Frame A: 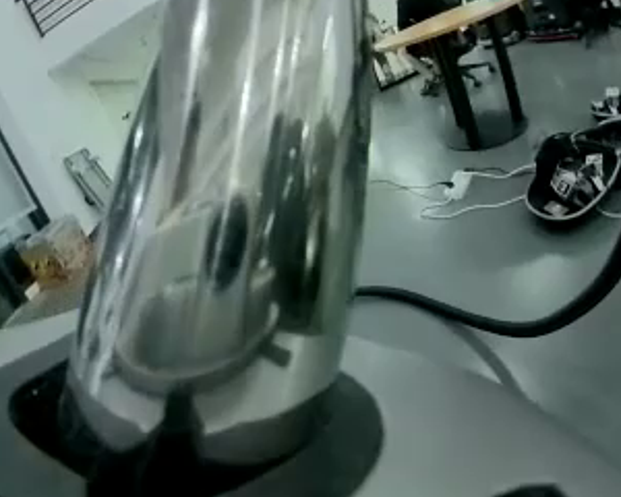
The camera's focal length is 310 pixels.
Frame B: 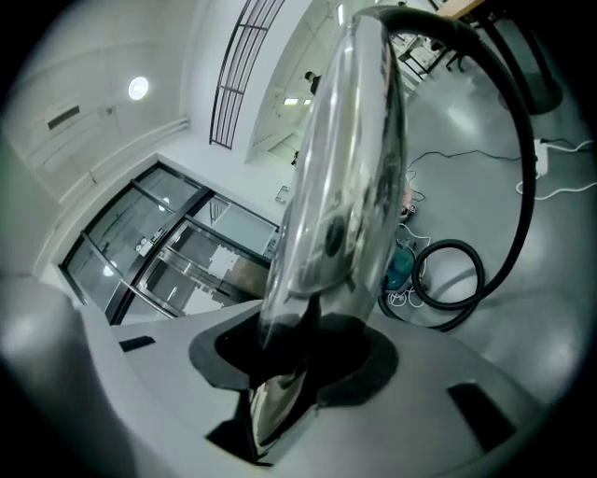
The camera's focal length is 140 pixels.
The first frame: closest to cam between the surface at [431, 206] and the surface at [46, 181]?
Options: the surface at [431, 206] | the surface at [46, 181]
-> the surface at [431, 206]
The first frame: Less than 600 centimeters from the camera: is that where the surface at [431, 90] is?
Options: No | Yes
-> Yes
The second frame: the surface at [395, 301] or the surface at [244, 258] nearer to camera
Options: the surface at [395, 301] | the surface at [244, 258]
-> the surface at [395, 301]
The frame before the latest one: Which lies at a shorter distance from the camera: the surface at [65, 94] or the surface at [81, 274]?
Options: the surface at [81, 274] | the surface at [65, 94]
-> the surface at [81, 274]
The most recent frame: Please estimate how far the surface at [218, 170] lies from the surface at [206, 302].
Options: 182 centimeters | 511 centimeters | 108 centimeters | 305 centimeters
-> 305 centimeters
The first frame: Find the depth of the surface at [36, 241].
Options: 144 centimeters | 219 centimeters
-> 219 centimeters
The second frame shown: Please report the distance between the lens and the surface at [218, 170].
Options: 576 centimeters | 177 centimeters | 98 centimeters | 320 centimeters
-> 320 centimeters
